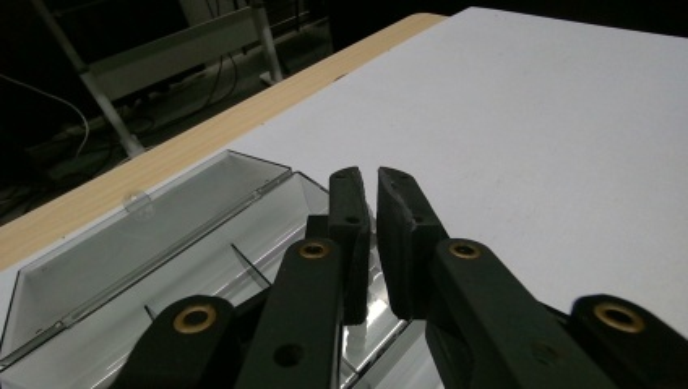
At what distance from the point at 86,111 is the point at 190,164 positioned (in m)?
1.596

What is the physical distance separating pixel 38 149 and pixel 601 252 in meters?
2.081

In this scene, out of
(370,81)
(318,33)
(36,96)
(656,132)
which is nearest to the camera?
(656,132)

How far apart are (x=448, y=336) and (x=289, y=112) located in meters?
0.338

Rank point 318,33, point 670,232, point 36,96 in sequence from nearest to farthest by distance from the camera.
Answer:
point 670,232
point 36,96
point 318,33

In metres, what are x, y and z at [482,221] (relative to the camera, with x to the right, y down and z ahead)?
(0.096, 0.018, 0.245)

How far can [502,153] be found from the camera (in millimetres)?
292

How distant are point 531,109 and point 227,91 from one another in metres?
1.765

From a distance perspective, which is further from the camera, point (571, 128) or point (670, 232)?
point (571, 128)

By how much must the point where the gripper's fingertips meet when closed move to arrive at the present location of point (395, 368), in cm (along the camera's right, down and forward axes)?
(1.7, 8.9, 7.2)

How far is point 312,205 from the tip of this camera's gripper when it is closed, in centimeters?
14.1

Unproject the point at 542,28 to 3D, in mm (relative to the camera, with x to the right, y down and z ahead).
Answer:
(258, -217, 454)

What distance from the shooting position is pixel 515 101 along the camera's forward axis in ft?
1.127

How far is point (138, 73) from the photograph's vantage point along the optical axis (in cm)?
139.1

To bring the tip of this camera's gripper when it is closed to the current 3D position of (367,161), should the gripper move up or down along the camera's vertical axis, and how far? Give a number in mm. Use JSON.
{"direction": "up", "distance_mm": 31}

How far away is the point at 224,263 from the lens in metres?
0.231

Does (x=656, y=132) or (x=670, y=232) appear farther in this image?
(x=656, y=132)

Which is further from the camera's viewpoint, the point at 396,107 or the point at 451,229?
the point at 396,107

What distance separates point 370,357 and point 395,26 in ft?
1.810

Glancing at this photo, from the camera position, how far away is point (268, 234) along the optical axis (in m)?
0.245

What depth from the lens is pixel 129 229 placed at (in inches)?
11.17

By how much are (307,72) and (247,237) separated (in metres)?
0.325

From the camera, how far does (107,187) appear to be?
0.357 meters

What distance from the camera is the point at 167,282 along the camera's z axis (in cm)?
20.9

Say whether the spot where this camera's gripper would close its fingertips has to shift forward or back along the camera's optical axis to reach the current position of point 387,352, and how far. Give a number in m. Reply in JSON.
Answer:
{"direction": "forward", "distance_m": 0.052}

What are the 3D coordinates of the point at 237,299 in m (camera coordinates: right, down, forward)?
(-0.067, 0.065, 0.220)

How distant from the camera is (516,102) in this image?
13.40 inches
